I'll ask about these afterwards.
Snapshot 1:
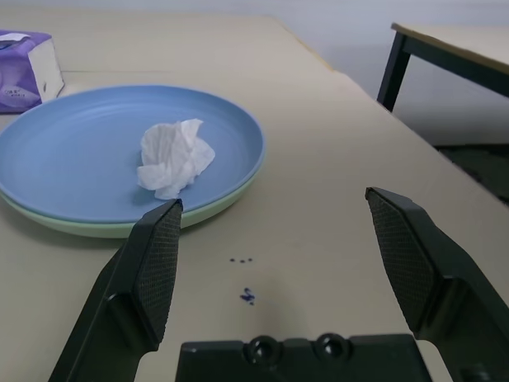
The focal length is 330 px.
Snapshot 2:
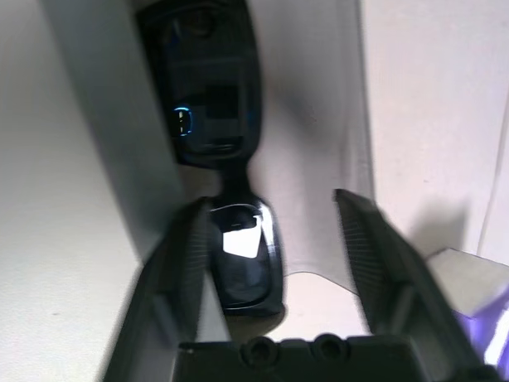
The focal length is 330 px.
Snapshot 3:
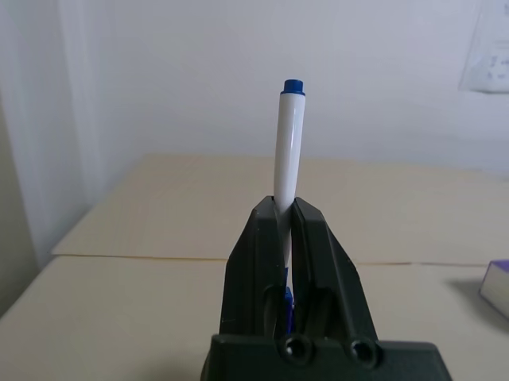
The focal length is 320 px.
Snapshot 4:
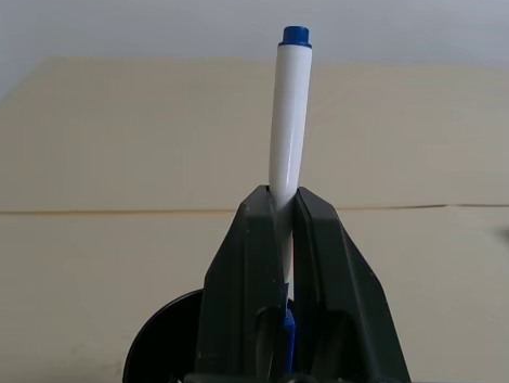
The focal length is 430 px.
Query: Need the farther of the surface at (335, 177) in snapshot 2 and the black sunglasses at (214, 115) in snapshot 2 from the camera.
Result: The surface at (335, 177) in snapshot 2
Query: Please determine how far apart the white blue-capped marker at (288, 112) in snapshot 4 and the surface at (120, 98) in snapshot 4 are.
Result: 55.9 cm
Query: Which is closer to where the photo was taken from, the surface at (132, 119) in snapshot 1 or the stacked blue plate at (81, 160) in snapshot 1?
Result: The stacked blue plate at (81, 160) in snapshot 1
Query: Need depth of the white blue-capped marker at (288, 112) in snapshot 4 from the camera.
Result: 12.1 cm
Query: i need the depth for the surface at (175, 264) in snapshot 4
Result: 35.8 cm
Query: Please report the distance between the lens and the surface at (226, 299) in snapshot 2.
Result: 14.4 cm
